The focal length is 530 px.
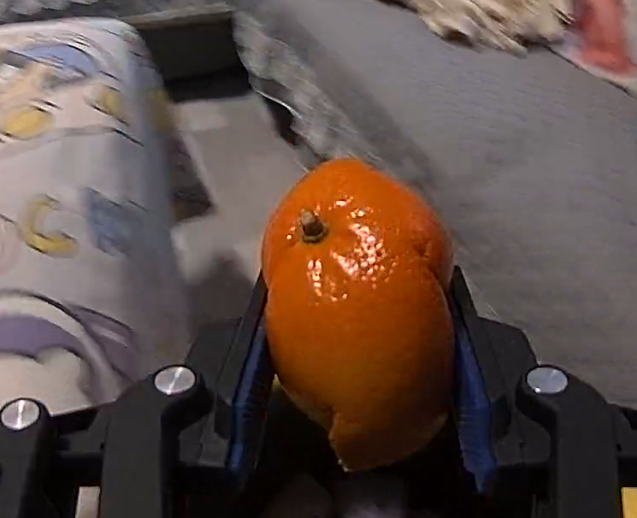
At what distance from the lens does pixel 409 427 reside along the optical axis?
9.6 centimetres

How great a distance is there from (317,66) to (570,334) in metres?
0.624

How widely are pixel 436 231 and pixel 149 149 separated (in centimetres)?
46.6

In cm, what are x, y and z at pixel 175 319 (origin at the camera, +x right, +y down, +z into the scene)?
(-12.3, 5.5, 44.6)

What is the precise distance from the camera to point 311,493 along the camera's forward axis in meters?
0.387

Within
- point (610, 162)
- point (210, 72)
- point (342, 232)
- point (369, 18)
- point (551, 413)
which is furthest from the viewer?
point (210, 72)

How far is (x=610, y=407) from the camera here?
0.072 m

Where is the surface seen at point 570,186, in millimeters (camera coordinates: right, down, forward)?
(298, -76, 568)

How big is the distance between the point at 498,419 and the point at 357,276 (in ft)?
0.113

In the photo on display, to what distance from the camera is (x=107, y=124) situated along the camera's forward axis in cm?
43.3

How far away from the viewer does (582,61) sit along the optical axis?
2.660 ft

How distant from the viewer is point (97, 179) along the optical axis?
15.38 inches

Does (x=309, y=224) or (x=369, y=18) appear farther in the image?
(x=369, y=18)

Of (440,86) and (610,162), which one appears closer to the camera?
(610,162)

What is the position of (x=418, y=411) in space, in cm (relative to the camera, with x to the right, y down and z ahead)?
(1.8, 2.9, 9.4)

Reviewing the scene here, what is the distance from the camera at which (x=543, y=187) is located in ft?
1.855

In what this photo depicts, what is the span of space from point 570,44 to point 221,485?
978 millimetres

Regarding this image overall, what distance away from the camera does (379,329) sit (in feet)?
0.291

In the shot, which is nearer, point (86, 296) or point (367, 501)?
point (86, 296)

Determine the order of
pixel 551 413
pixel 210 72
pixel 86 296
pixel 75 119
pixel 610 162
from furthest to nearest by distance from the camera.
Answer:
1. pixel 210 72
2. pixel 610 162
3. pixel 75 119
4. pixel 86 296
5. pixel 551 413

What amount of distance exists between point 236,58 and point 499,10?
0.871 m

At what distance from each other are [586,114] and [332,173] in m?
0.730

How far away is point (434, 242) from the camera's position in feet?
0.325
